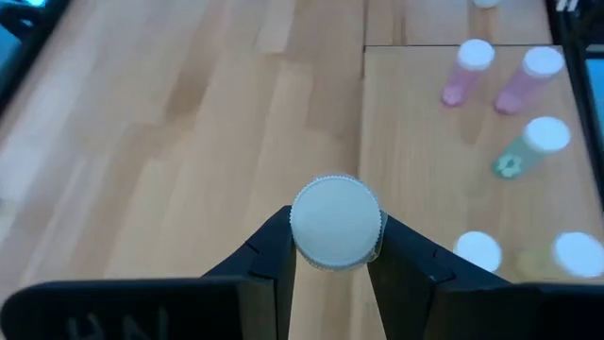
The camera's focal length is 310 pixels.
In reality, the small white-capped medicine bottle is 0.028 m wide.
